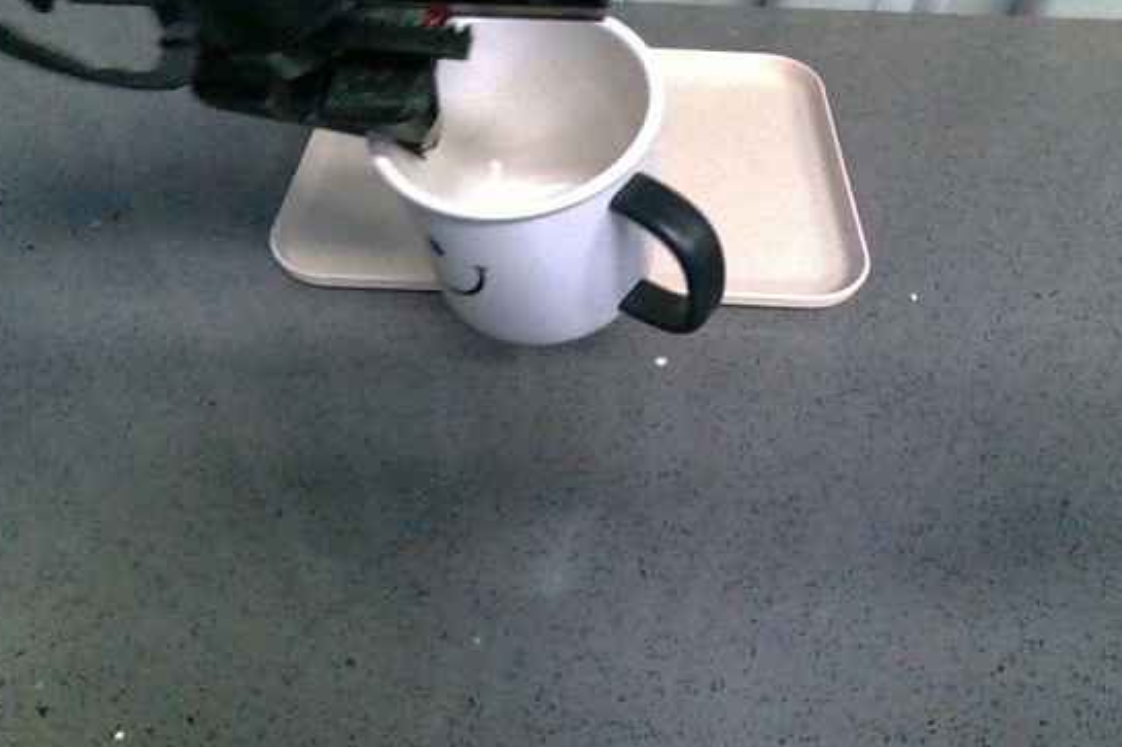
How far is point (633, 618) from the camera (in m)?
0.31
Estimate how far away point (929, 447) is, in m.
0.36
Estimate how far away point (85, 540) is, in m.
0.33
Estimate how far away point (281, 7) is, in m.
0.18
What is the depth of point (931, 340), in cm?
40.2
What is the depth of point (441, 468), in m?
0.35
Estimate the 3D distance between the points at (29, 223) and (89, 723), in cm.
29.1
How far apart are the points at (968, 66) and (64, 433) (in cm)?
59.8
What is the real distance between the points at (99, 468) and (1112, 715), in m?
0.41
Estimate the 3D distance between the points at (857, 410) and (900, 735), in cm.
14.2
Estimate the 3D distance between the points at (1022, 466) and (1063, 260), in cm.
14.8
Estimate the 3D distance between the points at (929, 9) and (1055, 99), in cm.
12.7
